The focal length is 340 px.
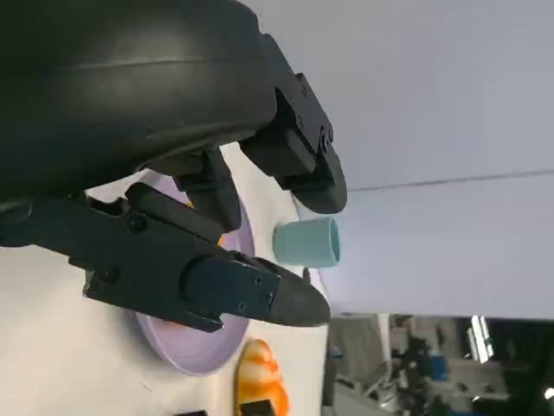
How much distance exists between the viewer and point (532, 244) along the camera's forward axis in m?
0.59

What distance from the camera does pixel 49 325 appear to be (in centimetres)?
19.7

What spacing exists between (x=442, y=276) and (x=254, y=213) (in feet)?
1.46

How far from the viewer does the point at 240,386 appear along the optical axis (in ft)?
1.27

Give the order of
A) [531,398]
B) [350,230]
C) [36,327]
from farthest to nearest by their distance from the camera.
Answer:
[531,398], [350,230], [36,327]

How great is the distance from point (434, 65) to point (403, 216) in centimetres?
27.0

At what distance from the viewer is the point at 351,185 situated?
1.984ft

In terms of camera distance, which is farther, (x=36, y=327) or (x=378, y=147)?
(x=378, y=147)

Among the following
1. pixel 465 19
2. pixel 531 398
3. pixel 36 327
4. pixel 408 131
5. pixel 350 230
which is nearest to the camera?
pixel 36 327

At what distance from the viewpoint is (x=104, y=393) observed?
0.748 ft

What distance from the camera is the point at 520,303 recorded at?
69.6cm

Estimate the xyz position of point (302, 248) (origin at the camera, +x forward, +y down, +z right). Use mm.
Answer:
(535, 61, 33)

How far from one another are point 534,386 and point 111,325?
408.6 cm

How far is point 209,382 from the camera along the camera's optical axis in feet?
1.14

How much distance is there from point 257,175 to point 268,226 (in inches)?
3.30

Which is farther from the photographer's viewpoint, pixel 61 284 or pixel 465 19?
pixel 465 19

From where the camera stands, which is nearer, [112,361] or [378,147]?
[112,361]

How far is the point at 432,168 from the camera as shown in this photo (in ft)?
1.78

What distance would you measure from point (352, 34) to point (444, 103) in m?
0.16

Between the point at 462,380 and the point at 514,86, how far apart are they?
367.9 centimetres

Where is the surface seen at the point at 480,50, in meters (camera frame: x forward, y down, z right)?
(0.415, -0.196, 0.245)

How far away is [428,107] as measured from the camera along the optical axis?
18.87 inches

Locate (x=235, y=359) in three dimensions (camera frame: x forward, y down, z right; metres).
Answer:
(0.398, 0.176, -0.055)
